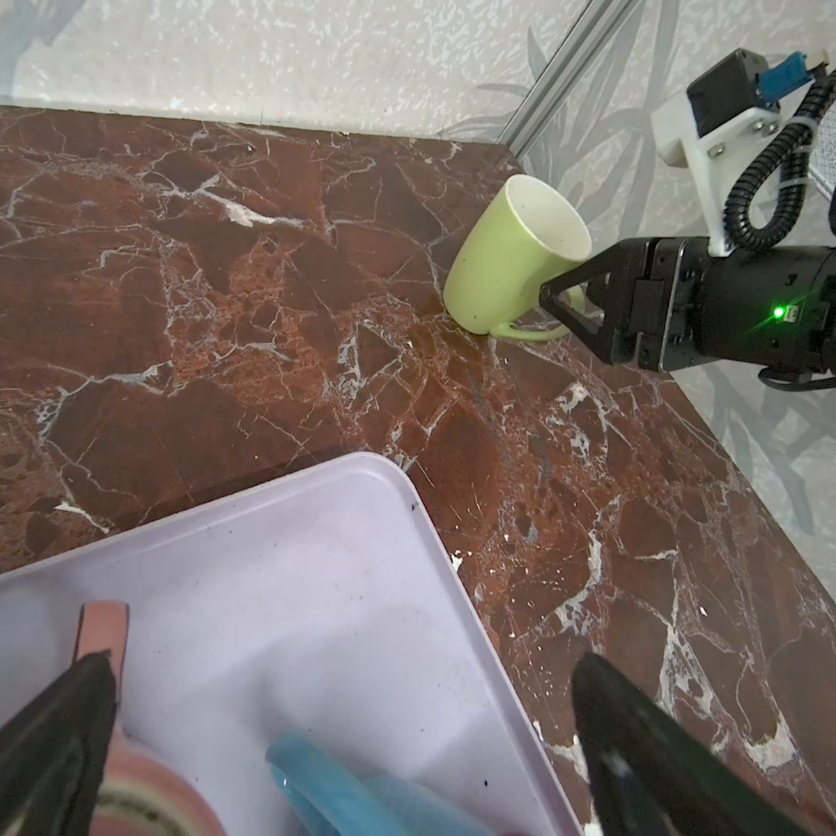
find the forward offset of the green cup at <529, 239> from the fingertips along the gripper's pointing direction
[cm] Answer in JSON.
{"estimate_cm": 29.1}
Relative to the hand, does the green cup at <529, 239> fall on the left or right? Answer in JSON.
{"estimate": "right"}
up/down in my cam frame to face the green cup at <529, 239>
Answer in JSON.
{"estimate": "up"}
